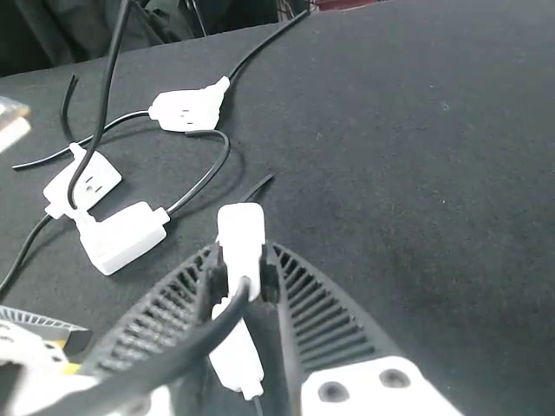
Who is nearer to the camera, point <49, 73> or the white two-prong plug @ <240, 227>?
The white two-prong plug @ <240, 227> sits closer.
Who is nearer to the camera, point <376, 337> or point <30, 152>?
Point <376, 337> sits closer.
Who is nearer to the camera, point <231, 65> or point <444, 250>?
Point <444, 250> sits closer.
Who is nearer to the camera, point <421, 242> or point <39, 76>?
Point <421, 242> sits closer.
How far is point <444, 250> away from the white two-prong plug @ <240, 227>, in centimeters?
My estimate is 15.0 centimetres.
